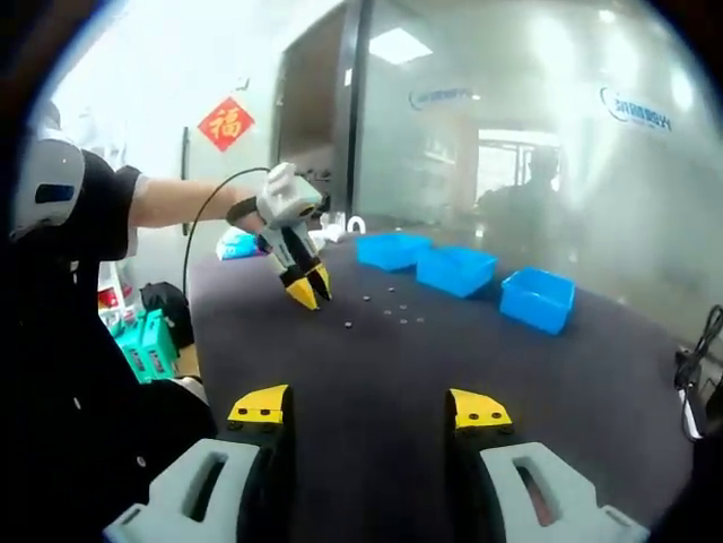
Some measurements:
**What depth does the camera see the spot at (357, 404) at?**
18.0 centimeters

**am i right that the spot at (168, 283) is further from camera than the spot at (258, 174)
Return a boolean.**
False

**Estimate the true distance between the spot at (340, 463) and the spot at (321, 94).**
153.9 centimeters

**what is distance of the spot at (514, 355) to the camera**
23.9 centimeters

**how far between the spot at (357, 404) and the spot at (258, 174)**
178.3 centimeters

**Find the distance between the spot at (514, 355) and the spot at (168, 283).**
179.0 centimeters

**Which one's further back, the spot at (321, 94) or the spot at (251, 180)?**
The spot at (251, 180)

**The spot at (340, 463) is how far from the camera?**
12.6 centimeters

